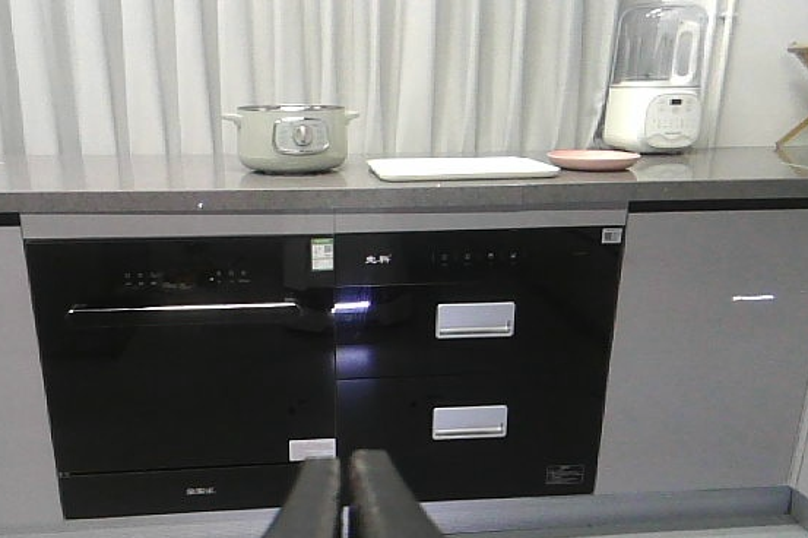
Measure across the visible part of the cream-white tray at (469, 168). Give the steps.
True size: about 39.1 cm
Endpoints: (370, 170), (557, 168)
Size in the image = sqrt((557 - 370)^2 + (170 - 168)^2) = 187 px
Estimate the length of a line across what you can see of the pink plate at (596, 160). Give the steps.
True size: about 17.8 cm
Endpoints: (550, 160), (636, 160)
Size in the image = 636 - 550 = 86 px
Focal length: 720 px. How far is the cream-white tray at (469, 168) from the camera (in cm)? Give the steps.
Depth = focal length * true size / size in the image = 720 * 39.1 / 187 = 150.5 cm
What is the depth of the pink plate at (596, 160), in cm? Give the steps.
Depth = focal length * true size / size in the image = 720 * 17.8 / 86 = 149.0 cm
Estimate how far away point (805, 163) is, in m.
1.67
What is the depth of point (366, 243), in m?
1.43
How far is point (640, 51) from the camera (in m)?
1.92
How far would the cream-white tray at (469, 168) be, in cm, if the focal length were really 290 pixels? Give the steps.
Depth = focal length * true size / size in the image = 290 * 39.1 / 187 = 60.6 cm
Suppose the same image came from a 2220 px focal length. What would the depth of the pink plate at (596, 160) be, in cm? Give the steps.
Depth = focal length * true size / size in the image = 2220 * 17.8 / 86 = 459.5 cm
